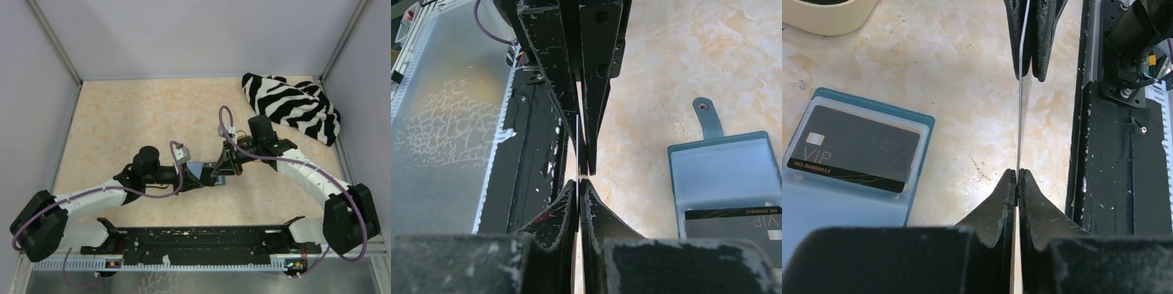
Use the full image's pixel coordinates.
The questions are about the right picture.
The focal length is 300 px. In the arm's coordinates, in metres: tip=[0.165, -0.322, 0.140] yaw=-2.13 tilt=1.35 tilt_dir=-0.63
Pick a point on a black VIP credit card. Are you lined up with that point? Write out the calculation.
Black VIP credit card: at (853, 154)
Going straight down, the gripper lands at: (974, 224)
Offset right in the image ≈ -0.104 m
Offset up in the image ≈ 0.044 m
Image right, in the arm's axes = (cos(yaw), sin(yaw)) = (cos(-2.13), sin(-2.13)) = (-0.531, -0.848)
Image up, in the arm's axes = (-sin(yaw), cos(yaw)) = (0.848, -0.531)
Move = offset right × image right + offset up × image up = -0.104 × (-0.531, -0.848) + 0.044 × (0.848, -0.531) = (0.093, 0.065) m
New position = tip + move = (0.165, -0.322) + (0.093, 0.065) = (0.258, -0.257) m
Length of the move = √(0.093² + 0.065²) = 0.113 m
Lined up (within 0.02 m)? 0.113 ≥ 0.02, so no
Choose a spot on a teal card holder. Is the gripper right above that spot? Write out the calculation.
Teal card holder: at (826, 193)
Going straight down, the gripper lands at: (974, 224)
Offset right in the image ≈ -0.117 m
Offset up in the image ≈ 0.012 m
Image right, in the arm's axes = (cos(yaw), sin(yaw)) = (cos(-2.13), sin(-2.13)) = (-0.531, -0.848)
Image up, in the arm's axes = (-sin(yaw), cos(yaw)) = (0.848, -0.531)
Move = offset right × image right + offset up × image up = -0.117 × (-0.531, -0.848) + 0.012 × (0.848, -0.531) = (0.072, 0.093) m
New position = tip + move = (0.165, -0.322) + (0.072, 0.093) = (0.237, -0.229) m
Length of the move = √(0.072² + 0.093²) = 0.118 m
Lined up (within 0.02 m)? 0.118 ≥ 0.02, so no
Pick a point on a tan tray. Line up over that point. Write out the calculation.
Tan tray: at (826, 19)
Going straight down, the gripper lands at: (974, 224)
Offset right in the image ≈ -0.151 m
Offset up in the image ≈ 0.159 m
Image right, in the arm's axes = (cos(yaw), sin(yaw)) = (cos(-2.13), sin(-2.13)) = (-0.531, -0.848)
Image up, in the arm's axes = (-sin(yaw), cos(yaw)) = (0.848, -0.531)
Move = offset right × image right + offset up × image up = -0.151 × (-0.531, -0.848) + 0.159 × (0.848, -0.531) = (0.215, 0.044) m
New position = tip + move = (0.165, -0.322) + (0.215, 0.044) = (0.380, -0.278) m
Length of the move = √(0.215² + 0.044²) = 0.219 m
Already lined up (within 0.02 m)? 0.219 ≥ 0.02, so no
